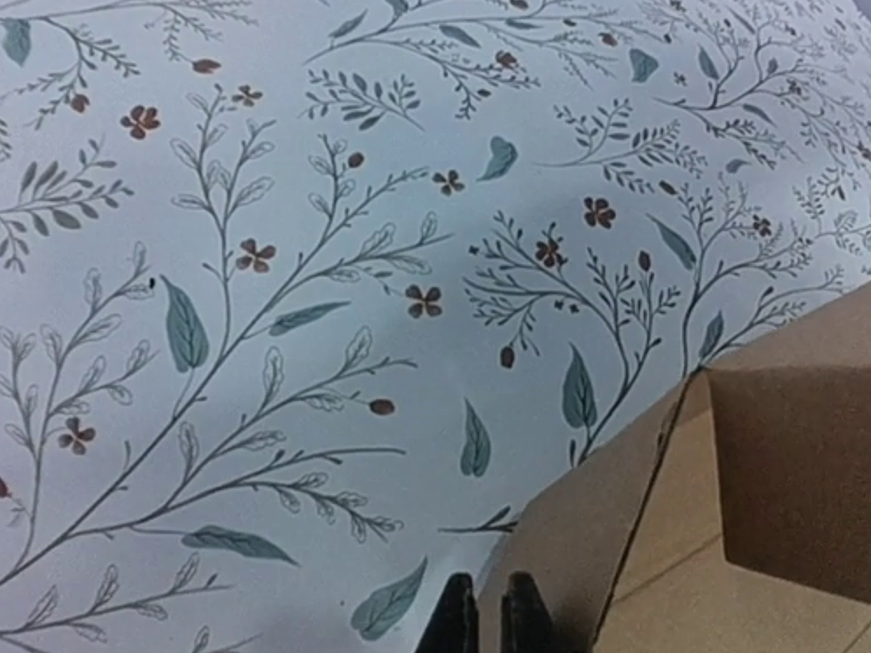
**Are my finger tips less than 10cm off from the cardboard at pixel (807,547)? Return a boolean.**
true

